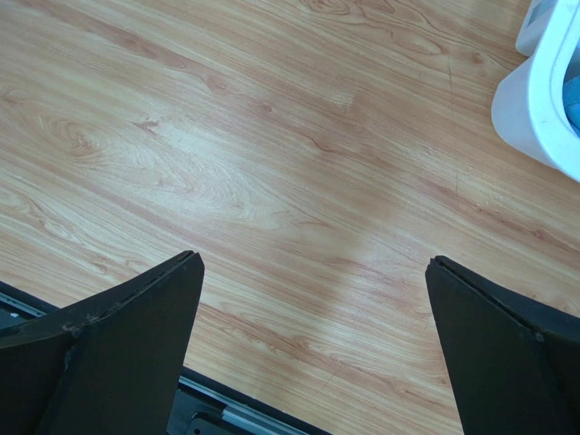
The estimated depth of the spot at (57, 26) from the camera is 363 mm.
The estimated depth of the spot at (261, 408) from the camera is 386 mm.
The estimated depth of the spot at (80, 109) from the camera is 370 mm.
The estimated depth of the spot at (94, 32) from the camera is 359 mm.
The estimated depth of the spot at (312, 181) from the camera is 348 mm.
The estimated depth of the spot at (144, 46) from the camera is 354 mm.
